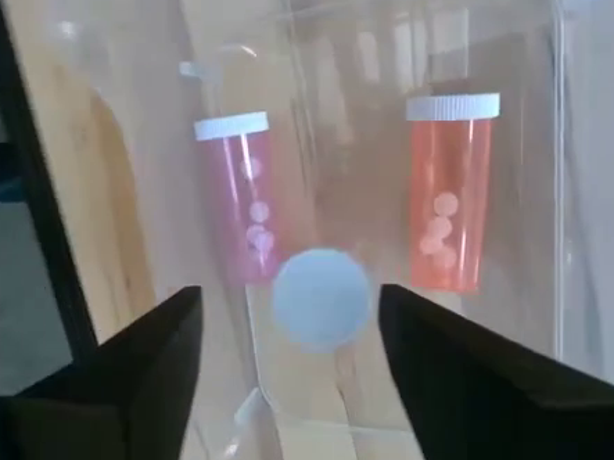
Question: Toward which side of the frame must the orange bottle seen at (451, 197) be moved to get to the pink bottle seen at (246, 197)? Say left or right.
Answer: left

Question: Would the fingertips undershoot the orange bottle seen at (451, 197) if the gripper advanced 5 inches? (yes/no)
Answer: no

Question: If we drive the gripper forward 2 inches, do the fingertips go past the point where they'd be even with the pink bottle seen at (246, 197)? (yes/no)
Answer: no

